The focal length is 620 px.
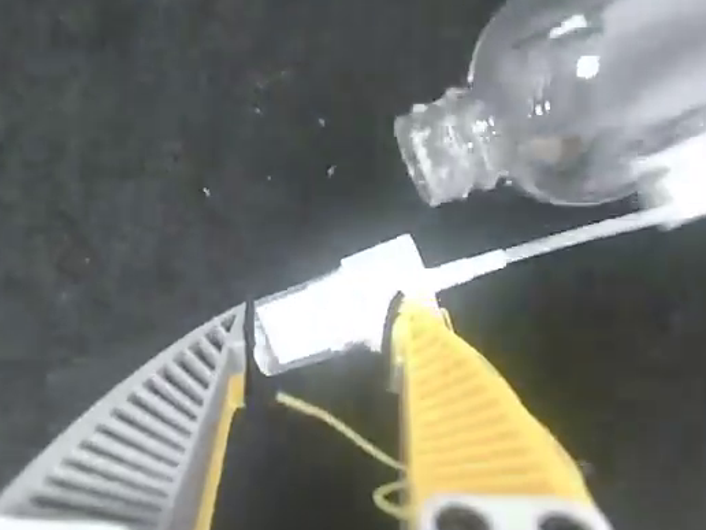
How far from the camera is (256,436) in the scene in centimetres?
16.2

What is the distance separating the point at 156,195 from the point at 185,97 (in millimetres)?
23

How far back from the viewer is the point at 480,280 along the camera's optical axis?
0.157 m

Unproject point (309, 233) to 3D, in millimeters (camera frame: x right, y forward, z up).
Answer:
(-10, 145, 7)

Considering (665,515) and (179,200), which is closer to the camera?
(179,200)

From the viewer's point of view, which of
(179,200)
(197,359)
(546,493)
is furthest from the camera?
(179,200)

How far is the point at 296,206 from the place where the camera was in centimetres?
14.2

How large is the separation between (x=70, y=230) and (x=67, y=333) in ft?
0.083

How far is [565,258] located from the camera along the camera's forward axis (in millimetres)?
158

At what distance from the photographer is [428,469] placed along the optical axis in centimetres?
8.8

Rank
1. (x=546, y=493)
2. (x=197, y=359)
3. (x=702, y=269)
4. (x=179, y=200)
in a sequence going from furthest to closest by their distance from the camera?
1. (x=702, y=269)
2. (x=179, y=200)
3. (x=197, y=359)
4. (x=546, y=493)

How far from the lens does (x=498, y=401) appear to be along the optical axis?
101mm

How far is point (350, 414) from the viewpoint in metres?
0.164

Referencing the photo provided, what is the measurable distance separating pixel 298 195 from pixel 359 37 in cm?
3.7

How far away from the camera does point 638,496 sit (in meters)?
0.187

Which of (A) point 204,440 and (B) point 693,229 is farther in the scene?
(B) point 693,229

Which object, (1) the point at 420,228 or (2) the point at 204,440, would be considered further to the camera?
(1) the point at 420,228

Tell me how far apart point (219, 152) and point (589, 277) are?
0.096m

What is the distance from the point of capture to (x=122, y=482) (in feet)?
0.273

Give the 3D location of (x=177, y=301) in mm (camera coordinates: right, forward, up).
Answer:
(-42, 146, -9)

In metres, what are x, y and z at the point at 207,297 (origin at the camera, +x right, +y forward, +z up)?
(-0.035, 0.147, -0.008)

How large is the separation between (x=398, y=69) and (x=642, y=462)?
130mm

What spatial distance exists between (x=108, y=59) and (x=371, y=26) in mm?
56
